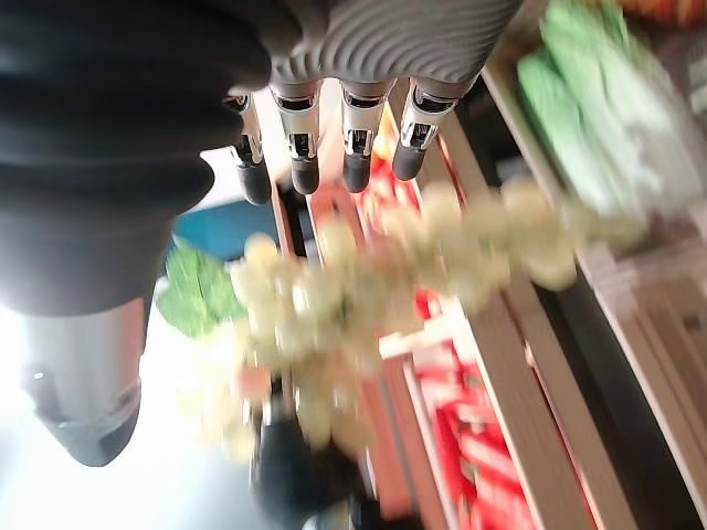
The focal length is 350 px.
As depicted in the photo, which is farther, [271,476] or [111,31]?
[271,476]

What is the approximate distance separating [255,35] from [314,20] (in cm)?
1.4

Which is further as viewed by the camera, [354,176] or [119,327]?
[354,176]

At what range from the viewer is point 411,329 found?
18.7 cm

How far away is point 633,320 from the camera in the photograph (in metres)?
0.38

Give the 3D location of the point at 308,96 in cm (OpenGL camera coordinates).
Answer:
(-1.0, 6.6, -12.5)

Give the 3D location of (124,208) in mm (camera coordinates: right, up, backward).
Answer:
(-33, 11, -55)

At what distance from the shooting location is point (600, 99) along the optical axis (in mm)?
411

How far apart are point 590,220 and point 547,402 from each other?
30.1 centimetres

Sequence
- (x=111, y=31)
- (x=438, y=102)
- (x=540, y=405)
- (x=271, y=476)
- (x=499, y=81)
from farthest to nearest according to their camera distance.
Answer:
(x=499, y=81)
(x=540, y=405)
(x=271, y=476)
(x=438, y=102)
(x=111, y=31)

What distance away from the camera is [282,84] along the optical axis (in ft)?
0.35

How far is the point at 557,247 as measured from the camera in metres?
0.15

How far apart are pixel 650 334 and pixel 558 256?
13.81 inches

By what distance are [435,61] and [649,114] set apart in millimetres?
442

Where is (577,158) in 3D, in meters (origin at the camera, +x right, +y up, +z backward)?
(0.306, 0.158, -0.450)

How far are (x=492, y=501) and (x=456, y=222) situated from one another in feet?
1.49

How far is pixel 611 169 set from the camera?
1.355ft

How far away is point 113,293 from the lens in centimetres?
6.1

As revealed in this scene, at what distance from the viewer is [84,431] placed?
0.07 m

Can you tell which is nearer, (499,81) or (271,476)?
(271,476)

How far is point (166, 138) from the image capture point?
0.06 m

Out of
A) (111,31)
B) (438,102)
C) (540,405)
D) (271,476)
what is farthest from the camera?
(540,405)
